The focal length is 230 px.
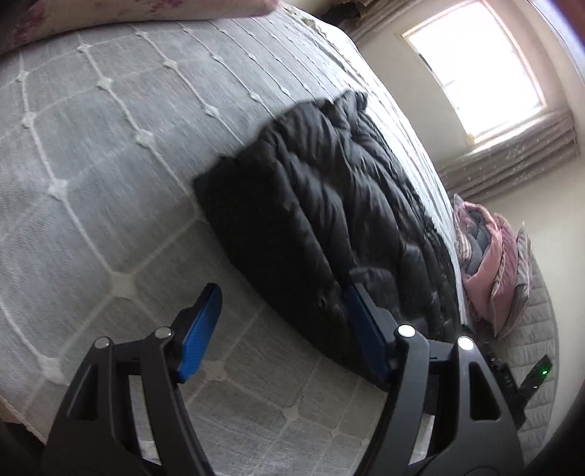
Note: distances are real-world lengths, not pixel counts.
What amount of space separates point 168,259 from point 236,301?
4.6 centimetres

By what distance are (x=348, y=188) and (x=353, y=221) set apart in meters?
0.025

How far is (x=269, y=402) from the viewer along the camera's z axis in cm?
11.5

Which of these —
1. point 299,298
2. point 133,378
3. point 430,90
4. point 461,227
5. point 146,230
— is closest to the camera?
point 133,378

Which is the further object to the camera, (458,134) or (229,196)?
(458,134)

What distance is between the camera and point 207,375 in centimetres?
9.9

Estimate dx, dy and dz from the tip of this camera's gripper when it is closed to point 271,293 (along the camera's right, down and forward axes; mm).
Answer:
(-8, 1, 2)

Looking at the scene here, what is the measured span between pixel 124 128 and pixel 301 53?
399mm

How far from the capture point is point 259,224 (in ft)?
0.409

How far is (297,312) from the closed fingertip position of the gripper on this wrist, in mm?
16

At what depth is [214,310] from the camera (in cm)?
9.6

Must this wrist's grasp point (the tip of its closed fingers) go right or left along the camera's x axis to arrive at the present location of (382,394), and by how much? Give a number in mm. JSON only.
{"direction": "right", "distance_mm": 114}

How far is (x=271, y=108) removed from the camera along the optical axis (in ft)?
0.690

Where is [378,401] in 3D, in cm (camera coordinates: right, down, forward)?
(10.5, 19.1, 18.7)

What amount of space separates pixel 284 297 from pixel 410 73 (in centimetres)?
252.6

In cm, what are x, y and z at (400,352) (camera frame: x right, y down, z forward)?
(4.1, 4.2, 6.4)

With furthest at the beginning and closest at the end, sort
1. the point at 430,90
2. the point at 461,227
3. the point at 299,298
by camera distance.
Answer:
1. the point at 430,90
2. the point at 461,227
3. the point at 299,298

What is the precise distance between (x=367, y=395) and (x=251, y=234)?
20.4 centimetres

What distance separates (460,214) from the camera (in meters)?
1.102

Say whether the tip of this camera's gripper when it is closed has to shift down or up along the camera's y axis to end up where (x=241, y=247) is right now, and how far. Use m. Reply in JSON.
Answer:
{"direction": "up", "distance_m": 0.027}

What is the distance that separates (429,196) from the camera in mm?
716

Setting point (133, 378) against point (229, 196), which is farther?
point (229, 196)

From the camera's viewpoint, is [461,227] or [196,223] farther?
[461,227]

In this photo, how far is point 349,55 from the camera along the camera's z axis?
2.320 ft

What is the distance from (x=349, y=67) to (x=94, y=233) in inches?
31.70

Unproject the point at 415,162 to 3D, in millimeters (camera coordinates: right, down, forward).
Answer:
(475, -257, 698)

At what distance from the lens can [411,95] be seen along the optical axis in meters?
1.728
